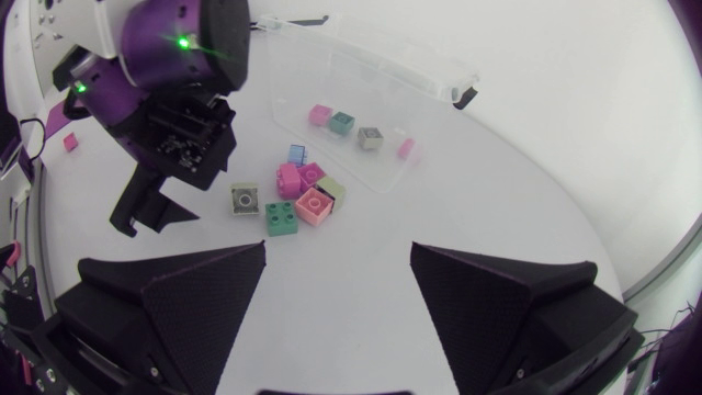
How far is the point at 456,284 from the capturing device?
68 millimetres

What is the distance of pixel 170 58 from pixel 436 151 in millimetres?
431

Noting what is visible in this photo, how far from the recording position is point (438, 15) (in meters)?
0.501

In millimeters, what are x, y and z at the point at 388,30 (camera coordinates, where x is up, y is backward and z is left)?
(254, -349, -78)

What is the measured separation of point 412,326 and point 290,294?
5.06 inches

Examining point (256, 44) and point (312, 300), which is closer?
point (312, 300)

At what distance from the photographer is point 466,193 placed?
1.217 ft

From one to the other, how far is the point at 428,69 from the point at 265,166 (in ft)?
0.929

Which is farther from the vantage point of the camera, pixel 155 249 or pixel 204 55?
pixel 155 249

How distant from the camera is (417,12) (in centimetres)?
52.8

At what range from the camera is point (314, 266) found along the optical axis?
0.249 metres

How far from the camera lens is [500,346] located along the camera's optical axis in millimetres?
43

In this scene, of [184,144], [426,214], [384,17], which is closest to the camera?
[184,144]

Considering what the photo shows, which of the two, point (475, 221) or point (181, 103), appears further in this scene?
point (475, 221)

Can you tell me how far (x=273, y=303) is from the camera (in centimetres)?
21.3

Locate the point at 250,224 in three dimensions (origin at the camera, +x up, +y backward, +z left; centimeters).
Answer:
(-4.4, -26.7, 10.2)

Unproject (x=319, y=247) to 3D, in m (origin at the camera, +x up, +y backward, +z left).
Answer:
(-0.068, -0.265, 0.023)

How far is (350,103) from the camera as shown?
274mm

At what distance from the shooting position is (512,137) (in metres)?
0.543

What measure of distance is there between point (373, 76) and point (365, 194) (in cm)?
15.8

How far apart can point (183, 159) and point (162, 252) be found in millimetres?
167

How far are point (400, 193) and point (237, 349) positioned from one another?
0.915 ft

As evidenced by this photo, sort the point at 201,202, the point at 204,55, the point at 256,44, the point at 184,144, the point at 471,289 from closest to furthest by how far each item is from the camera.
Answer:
the point at 471,289
the point at 204,55
the point at 184,144
the point at 201,202
the point at 256,44
